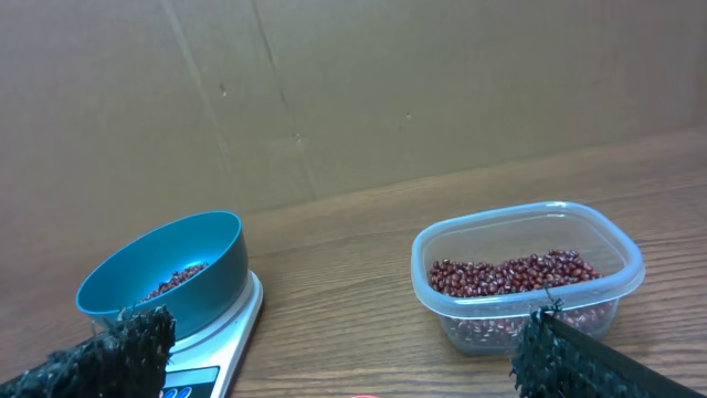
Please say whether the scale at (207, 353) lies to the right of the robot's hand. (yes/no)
No.
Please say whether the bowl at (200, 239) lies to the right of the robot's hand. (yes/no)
No.
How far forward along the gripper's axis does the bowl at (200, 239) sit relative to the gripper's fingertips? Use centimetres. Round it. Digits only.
31
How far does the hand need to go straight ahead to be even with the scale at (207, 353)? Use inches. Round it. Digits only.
7
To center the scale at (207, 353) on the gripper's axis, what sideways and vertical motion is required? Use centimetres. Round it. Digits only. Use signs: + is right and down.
-14, 20
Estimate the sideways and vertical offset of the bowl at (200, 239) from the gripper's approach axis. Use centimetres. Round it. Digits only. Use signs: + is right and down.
-19, 16
